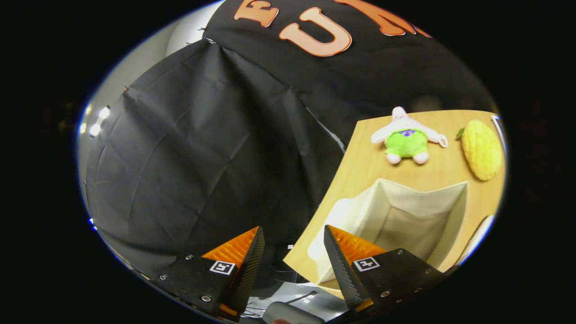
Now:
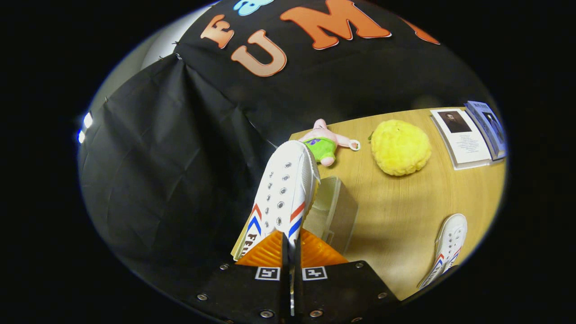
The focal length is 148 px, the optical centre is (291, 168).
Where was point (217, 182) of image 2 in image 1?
[268, 174]
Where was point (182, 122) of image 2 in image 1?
[225, 104]
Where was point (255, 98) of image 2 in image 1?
[313, 79]
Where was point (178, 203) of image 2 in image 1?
[220, 197]
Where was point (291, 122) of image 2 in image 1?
[355, 108]
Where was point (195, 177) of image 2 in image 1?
[243, 167]
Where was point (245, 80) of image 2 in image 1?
[299, 61]
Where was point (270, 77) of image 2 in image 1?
[330, 57]
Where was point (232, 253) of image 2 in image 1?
[286, 260]
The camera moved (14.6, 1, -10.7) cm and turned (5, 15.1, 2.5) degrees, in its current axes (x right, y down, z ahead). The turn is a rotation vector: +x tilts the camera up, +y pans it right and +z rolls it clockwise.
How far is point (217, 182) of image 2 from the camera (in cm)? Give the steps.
In image 1: (268, 174)
Lens distortion: too large to triangulate
Depth ≈ 89.3 cm
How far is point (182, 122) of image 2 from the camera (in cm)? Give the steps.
In image 1: (225, 104)
Lens distortion: too large to triangulate
Depth ≈ 72.3 cm
